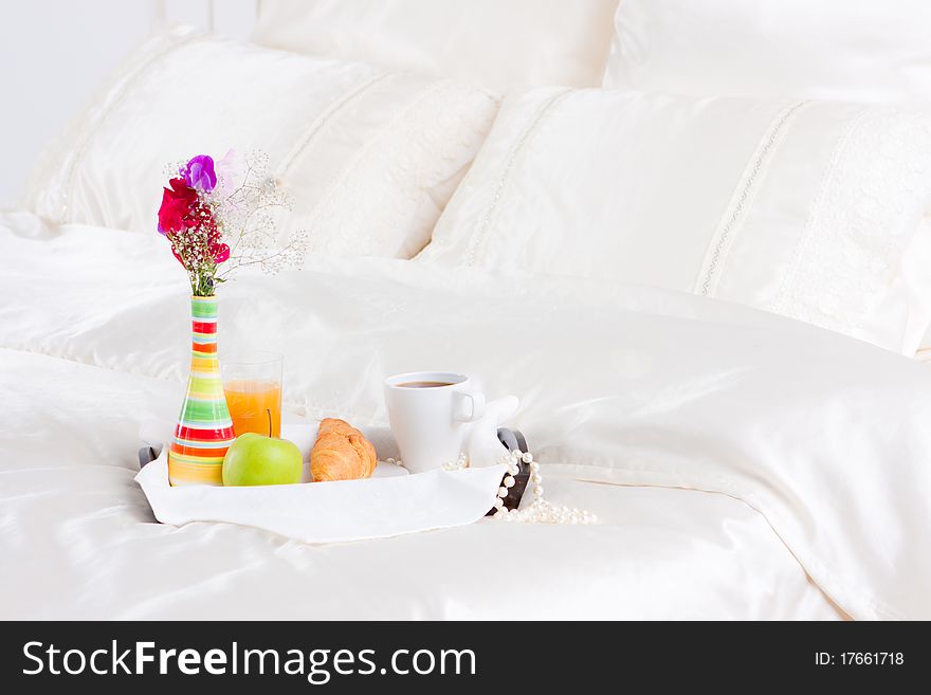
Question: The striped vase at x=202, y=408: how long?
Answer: about 0.17 m

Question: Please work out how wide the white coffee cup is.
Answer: about 0.10 m

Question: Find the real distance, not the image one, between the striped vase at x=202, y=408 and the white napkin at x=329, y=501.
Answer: about 0.17 m

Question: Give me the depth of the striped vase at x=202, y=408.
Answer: about 1.67 m

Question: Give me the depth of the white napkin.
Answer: about 1.59 m

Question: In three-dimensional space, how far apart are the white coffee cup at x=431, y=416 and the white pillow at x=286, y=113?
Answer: about 1.14 m

